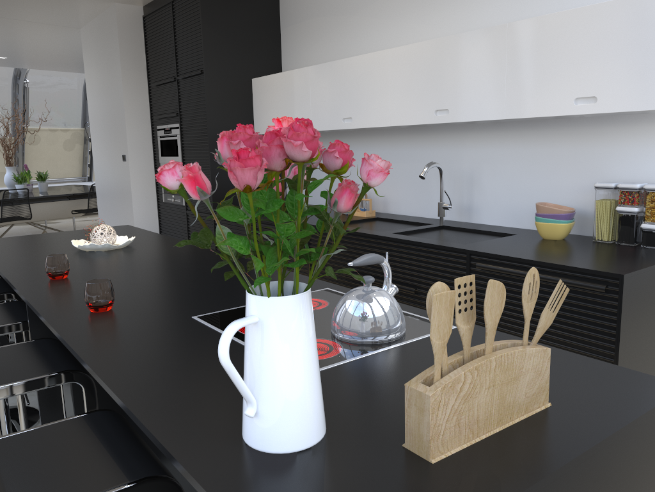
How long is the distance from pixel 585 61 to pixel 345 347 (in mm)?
2102

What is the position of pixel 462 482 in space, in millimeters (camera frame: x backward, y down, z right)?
(-921, 384, 219)

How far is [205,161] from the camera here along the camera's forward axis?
5.25 m

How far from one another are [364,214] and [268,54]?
207cm

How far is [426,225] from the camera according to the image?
3795 mm

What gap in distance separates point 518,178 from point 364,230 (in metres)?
1.02

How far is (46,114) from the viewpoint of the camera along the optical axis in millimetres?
11919

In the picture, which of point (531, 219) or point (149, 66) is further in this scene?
point (149, 66)

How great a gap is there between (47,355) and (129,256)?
44.9 inches

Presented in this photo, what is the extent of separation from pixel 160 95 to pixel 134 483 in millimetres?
5352

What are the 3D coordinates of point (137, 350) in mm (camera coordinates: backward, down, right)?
(-1568, 289, -524)

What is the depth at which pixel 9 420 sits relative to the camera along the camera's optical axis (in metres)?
2.44

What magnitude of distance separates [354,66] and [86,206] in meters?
6.99

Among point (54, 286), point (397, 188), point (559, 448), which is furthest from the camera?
point (397, 188)

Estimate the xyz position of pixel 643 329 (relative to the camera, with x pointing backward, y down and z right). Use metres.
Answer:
(-2.46, 0.36, 1.37)

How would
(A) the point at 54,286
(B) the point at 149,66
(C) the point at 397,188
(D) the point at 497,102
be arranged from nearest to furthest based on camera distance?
(A) the point at 54,286 < (D) the point at 497,102 < (C) the point at 397,188 < (B) the point at 149,66

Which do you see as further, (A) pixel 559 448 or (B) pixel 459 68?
(B) pixel 459 68

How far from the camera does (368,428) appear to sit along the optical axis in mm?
1103

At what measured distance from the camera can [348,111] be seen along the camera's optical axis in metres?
4.26

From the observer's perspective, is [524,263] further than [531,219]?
No

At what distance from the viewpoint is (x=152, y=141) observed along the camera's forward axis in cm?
624

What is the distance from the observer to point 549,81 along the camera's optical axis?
2.95 metres

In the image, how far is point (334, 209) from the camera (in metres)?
0.99
